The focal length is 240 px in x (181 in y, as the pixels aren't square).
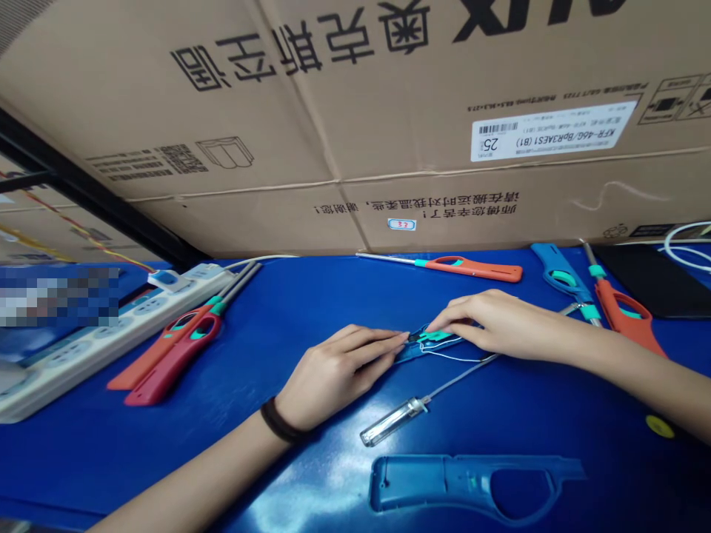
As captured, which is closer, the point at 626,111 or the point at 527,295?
the point at 626,111

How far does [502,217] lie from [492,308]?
217 mm

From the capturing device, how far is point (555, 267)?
0.275m

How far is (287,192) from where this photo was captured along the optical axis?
369 mm

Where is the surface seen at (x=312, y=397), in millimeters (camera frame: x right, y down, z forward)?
(-32, 142, 207)

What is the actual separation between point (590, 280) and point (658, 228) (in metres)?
0.166

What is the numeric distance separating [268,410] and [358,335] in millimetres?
103

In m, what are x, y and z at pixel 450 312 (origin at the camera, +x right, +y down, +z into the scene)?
(0.088, 0.057, 0.207)

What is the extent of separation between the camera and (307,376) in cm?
21.6

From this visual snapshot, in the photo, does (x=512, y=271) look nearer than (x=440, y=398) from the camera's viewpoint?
No

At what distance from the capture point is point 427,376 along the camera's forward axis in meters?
0.235

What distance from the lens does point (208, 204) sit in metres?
0.436

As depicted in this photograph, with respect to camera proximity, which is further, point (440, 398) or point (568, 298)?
point (568, 298)

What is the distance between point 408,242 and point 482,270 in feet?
0.452

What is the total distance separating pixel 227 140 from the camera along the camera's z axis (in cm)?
32.2

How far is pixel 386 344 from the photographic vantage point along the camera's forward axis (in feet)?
0.779

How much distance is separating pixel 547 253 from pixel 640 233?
0.472 feet

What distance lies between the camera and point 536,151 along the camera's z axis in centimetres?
21.9

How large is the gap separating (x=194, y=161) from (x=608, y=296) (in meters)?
0.557

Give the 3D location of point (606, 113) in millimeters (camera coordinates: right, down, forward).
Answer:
(233, -191, 175)

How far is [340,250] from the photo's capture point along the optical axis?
45.5 centimetres
